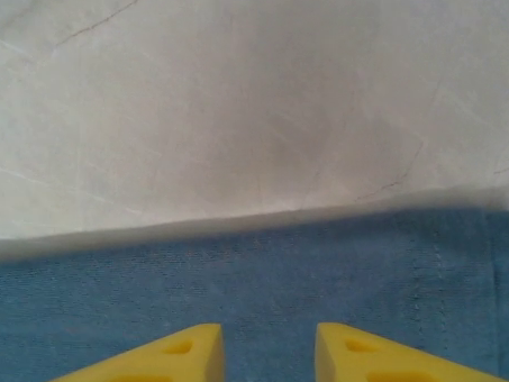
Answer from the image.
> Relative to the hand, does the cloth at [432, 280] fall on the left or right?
right
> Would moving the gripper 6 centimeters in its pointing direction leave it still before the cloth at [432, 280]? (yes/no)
no
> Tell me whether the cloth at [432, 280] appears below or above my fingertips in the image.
above
